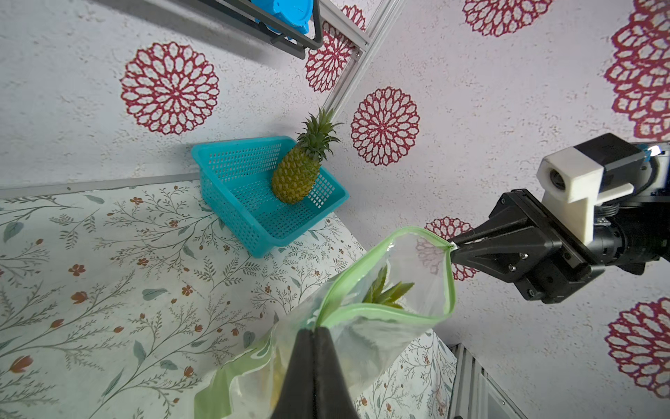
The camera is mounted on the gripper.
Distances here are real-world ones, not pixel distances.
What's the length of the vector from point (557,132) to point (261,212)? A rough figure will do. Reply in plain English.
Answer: Measured in 3D, the distance from point (557,132) to point (261,212) is 673 millimeters.
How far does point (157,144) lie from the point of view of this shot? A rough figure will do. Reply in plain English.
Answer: The range from the camera to point (157,144) is 469 millimeters.
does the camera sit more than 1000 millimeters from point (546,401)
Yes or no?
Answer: No
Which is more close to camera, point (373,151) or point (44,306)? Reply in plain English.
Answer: Of the two, point (373,151) and point (44,306), the one nearest the camera is point (44,306).
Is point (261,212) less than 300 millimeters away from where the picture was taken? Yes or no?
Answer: No
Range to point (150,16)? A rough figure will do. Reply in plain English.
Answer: The distance between the lens and point (150,16) is 332 millimeters.
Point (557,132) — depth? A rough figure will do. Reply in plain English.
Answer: The image puts point (557,132) at a depth of 483 millimeters.
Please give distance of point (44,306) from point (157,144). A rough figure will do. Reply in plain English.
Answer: The Euclidean distance from point (44,306) to point (157,144) measures 297 millimeters.
